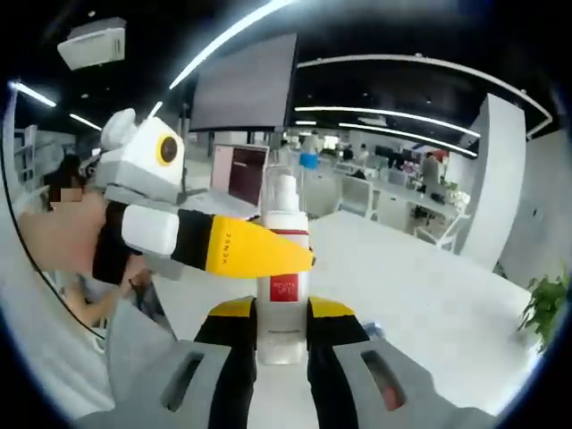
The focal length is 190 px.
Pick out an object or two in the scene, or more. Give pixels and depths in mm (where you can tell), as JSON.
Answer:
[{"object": "green plant", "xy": [541, 313]}, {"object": "white table", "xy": [420, 286], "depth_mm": 540}, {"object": "person", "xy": [71, 241]}, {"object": "white bottle", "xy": [283, 344], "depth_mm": 88}]

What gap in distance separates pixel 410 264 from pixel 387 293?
0.272m

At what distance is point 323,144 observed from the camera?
4761mm

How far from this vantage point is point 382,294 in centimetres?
51.6

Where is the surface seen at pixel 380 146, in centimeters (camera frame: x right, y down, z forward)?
(254.2, -181.2, 425.7)

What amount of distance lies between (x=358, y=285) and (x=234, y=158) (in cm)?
67.8

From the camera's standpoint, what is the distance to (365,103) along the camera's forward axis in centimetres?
352.3

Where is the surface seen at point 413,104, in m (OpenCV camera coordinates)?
(2.712, -2.318, 2.735)

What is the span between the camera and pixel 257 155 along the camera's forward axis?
2.201 ft

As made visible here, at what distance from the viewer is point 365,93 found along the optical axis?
10.302 ft

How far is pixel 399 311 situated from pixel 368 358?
558 mm

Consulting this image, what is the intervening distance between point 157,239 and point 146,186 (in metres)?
0.069

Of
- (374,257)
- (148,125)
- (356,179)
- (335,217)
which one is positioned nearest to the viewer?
(148,125)

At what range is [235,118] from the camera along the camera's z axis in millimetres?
587

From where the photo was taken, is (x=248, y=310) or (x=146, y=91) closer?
(x=248, y=310)

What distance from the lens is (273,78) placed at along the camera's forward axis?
0.461 metres

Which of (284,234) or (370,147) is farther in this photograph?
(370,147)

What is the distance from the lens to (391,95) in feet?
9.208
